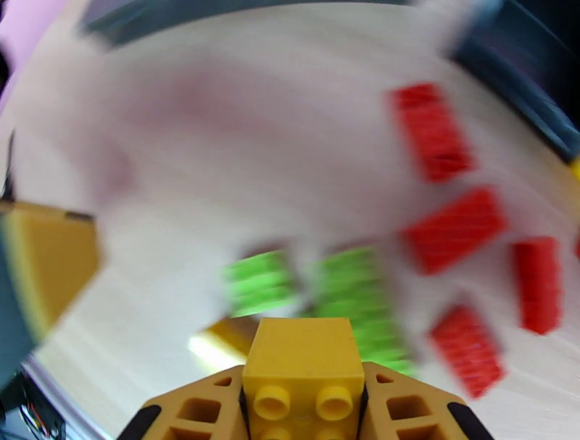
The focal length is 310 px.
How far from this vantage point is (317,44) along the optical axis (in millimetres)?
192

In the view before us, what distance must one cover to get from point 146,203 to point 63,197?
108mm

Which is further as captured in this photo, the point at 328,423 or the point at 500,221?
the point at 500,221

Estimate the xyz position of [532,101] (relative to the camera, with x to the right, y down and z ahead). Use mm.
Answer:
(151, -82, 136)

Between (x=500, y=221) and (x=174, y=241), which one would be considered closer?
(x=500, y=221)

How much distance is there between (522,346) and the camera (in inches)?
6.47

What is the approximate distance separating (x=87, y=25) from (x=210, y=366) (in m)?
0.288

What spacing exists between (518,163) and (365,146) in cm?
11.8

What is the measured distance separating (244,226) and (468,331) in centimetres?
15.6

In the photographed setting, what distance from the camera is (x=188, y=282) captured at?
0.195 metres

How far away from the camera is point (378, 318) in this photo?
146 millimetres

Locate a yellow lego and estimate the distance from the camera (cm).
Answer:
(303,373), 7.1 cm

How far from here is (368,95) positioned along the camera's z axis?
0.187 m

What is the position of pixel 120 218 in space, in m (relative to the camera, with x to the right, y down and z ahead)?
(-0.136, -0.007, 0.204)

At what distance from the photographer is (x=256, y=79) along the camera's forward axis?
196mm

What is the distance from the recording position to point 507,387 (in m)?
0.163

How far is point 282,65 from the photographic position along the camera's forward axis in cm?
19.5

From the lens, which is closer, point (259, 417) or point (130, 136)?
point (259, 417)
